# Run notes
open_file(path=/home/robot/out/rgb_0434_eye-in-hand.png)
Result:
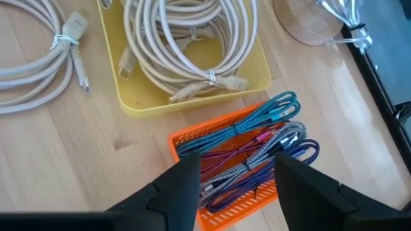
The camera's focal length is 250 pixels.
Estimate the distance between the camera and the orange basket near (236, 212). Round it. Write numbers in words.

Twenty-seven centimetres

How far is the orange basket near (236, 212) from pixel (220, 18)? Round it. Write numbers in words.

Twenty-four centimetres

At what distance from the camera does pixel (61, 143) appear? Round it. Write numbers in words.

Twenty-seven centimetres

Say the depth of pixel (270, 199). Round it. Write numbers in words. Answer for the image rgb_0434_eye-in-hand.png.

Twenty-eight centimetres

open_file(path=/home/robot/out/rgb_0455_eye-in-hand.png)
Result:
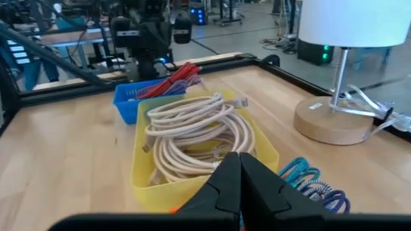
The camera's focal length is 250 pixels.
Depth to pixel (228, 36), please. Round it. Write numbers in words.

Four hundred fifty-three centimetres

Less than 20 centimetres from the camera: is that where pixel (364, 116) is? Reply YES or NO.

NO

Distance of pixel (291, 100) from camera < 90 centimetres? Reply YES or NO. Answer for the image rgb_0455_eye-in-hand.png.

YES

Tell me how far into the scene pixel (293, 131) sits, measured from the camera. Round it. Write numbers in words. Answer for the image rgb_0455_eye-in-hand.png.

Forty-seven centimetres

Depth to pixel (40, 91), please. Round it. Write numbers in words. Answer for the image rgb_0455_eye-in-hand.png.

Seventy-one centimetres

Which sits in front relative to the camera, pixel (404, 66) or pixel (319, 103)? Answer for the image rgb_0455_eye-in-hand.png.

Pixel (319, 103)

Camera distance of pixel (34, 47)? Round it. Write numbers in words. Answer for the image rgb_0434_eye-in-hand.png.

Twenty-nine centimetres

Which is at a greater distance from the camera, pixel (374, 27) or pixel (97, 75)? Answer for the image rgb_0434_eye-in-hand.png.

Pixel (374, 27)

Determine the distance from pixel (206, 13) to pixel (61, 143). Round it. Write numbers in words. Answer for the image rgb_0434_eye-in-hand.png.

Twenty-three centimetres

